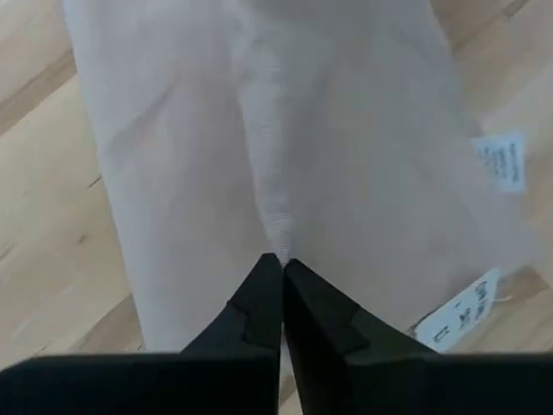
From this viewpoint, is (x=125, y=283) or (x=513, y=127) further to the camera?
(x=513, y=127)

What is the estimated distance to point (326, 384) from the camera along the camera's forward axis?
6.5cm

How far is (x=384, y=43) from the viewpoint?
0.166 meters

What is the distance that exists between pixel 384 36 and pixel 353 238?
0.089 meters

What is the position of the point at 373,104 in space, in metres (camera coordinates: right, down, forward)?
(0.042, -0.044, 0.165)

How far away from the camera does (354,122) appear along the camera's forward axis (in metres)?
0.163

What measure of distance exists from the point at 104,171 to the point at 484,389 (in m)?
0.151

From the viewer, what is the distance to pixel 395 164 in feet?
0.542

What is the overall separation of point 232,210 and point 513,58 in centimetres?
14.0

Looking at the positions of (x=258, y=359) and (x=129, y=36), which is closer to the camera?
(x=258, y=359)

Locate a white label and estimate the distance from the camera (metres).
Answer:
(502, 156), 0.170 metres

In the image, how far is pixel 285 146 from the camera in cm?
15.9

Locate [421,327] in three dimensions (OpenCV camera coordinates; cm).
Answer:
(6.1, 5.1, 16.2)

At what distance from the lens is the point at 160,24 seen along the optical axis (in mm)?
156

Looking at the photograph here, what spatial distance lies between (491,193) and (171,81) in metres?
0.146

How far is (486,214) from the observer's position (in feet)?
0.552

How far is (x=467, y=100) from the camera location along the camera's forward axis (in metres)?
0.170

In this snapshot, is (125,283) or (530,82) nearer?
(125,283)
